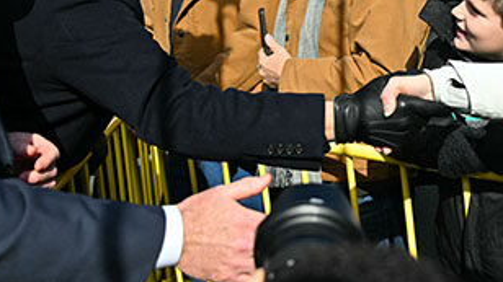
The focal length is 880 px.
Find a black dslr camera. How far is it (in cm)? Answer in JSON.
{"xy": [302, 227], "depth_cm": 85.3}
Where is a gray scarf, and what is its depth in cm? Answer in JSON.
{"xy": [316, 13], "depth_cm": 196.1}
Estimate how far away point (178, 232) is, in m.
1.073
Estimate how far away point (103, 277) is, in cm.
101.6
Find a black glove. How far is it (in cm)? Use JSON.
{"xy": [373, 119], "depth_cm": 140.0}
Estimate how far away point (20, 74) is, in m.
1.327
